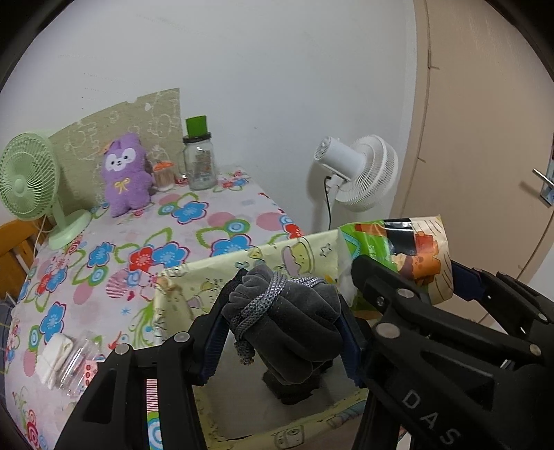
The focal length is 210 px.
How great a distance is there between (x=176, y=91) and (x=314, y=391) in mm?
694

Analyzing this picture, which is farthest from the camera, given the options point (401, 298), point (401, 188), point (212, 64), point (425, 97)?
point (401, 188)

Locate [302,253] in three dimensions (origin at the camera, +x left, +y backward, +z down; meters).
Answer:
(-0.022, -0.203, 0.011)

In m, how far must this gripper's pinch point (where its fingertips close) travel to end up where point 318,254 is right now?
0.09

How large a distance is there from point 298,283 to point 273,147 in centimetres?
66.4

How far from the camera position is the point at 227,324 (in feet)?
0.32

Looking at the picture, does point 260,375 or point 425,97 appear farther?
point 425,97

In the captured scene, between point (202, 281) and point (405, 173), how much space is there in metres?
1.15

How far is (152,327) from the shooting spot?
21.7cm

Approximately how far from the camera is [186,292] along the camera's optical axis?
179mm

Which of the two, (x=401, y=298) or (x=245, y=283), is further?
(x=245, y=283)

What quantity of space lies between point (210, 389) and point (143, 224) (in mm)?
368

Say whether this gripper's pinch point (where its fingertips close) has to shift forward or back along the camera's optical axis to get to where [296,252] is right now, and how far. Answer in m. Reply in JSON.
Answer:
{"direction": "forward", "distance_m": 0.070}

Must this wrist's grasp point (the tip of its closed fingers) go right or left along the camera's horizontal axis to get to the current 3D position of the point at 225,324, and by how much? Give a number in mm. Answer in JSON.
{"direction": "left", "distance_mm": 25}

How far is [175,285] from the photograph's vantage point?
0.17 m

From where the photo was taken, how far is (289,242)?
0.20 m

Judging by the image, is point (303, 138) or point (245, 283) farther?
point (303, 138)

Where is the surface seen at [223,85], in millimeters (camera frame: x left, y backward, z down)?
(161, -478, -452)

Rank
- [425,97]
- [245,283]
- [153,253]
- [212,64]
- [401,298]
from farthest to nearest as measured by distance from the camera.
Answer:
[425,97] → [212,64] → [153,253] → [245,283] → [401,298]

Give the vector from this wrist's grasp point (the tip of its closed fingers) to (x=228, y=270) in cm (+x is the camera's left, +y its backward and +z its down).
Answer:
(4.4, -5.2, -1.0)

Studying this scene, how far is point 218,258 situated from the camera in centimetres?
17.8

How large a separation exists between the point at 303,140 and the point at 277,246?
638 mm

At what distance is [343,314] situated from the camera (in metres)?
0.09

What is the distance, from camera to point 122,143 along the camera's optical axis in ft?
1.35

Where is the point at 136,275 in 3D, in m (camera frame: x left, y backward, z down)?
(0.227, -0.281, 0.053)

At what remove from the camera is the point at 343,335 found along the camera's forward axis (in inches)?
3.26

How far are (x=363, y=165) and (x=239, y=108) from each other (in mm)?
430
